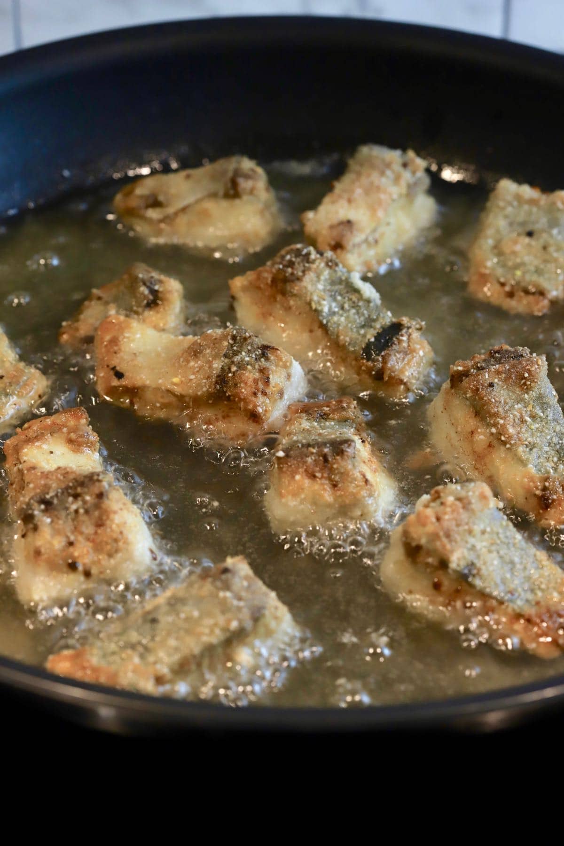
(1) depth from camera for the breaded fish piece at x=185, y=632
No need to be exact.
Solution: 38 centimeters
